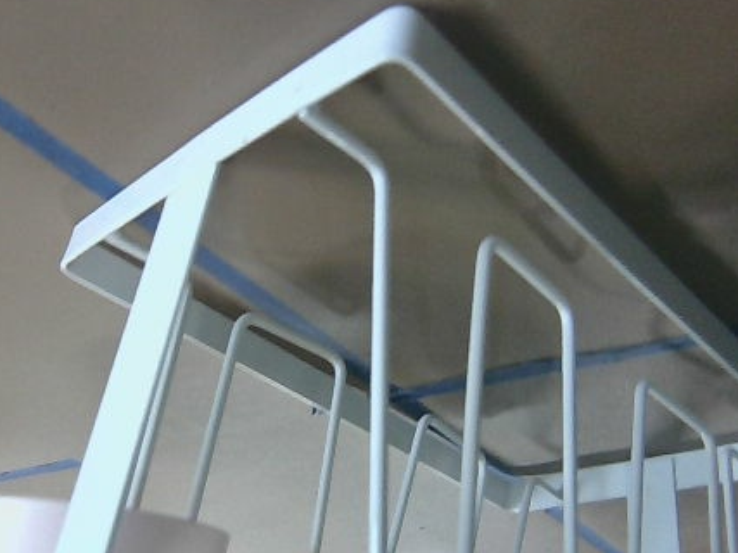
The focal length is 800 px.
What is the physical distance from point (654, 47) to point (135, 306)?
0.389 ft

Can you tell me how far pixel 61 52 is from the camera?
17.7 cm

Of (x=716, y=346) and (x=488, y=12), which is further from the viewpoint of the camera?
(x=716, y=346)

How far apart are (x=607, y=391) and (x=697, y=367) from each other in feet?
0.104

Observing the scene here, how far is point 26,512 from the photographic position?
7.25 inches

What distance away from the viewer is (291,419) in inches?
13.10

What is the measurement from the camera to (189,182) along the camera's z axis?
18.7 centimetres

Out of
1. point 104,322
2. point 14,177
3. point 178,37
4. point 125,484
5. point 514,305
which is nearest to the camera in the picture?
point 125,484

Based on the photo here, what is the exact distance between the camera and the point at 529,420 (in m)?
0.309

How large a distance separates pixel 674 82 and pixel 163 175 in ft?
0.388

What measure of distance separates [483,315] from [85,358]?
0.184 meters

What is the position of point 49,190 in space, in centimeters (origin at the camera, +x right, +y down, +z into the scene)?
(-8.9, -2.4, 21.9)

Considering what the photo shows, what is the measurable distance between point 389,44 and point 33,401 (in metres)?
0.269

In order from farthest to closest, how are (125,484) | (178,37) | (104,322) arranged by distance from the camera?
(104,322), (178,37), (125,484)

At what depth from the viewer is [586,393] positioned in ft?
0.931

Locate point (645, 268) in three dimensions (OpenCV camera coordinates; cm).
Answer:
(7.0, -0.2, 20.8)

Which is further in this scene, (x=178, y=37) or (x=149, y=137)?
(x=149, y=137)

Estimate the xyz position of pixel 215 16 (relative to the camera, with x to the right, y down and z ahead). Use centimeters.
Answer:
(-3.1, -5.3, 16.5)

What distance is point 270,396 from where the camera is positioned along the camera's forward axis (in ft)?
1.041

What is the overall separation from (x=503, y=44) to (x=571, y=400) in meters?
0.095

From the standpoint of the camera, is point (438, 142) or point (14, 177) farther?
point (14, 177)

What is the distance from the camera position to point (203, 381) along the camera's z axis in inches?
12.29

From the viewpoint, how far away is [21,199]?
0.734ft
